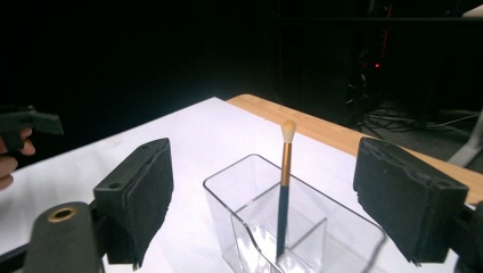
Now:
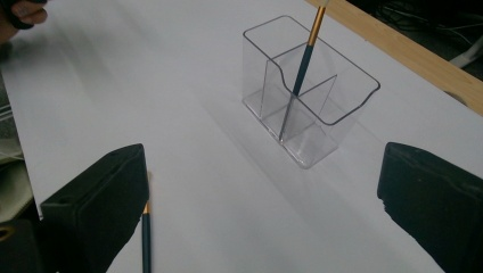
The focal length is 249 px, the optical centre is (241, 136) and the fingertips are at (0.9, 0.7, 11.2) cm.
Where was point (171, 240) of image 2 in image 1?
out of view
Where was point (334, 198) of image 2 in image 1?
out of view
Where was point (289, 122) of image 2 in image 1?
out of view
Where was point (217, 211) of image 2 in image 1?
out of view
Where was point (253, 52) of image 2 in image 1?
[216, 205]
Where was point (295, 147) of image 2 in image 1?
out of view
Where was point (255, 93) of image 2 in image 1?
[232, 248]
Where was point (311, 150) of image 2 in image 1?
out of view
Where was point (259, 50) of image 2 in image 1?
[220, 203]
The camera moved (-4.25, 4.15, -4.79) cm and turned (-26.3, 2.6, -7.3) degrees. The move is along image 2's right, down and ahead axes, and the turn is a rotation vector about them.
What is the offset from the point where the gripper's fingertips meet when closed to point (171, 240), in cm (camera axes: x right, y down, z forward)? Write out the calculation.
Same point in image 1: out of view, so can't triangulate
Depth by eye ≈ 23.7 cm
Right of the camera = (x - centre x) × depth / focal length = (171 - 241) × 23.7 / 249 = -6.7 cm
Down from the camera = (y - centre y) × depth / focal length = (240 - 136) × 23.7 / 249 = 9.9 cm
Offset = (right, down, depth) - fingertips = (-6.7, 9.9, 23.7) - (0.9, 0.7, 11.2) = (-7.6, 9.2, 12.5) cm
Between the fingers? no
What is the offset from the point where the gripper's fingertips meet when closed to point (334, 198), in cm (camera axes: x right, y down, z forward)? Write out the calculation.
Same point in image 1: out of view, so can't triangulate
Depth by eye ≈ 26.2 cm
Right of the camera = (x - centre x) × depth / focal length = (334 - 241) × 26.2 / 249 = 9.8 cm
Down from the camera = (y - centre y) × depth / focal length = (198 - 136) × 26.2 / 249 = 6.5 cm
Offset = (right, down, depth) - fingertips = (9.8, 6.5, 26.2) - (0.9, 0.7, 11.2) = (8.9, 5.8, 15.0) cm
Between the fingers? no
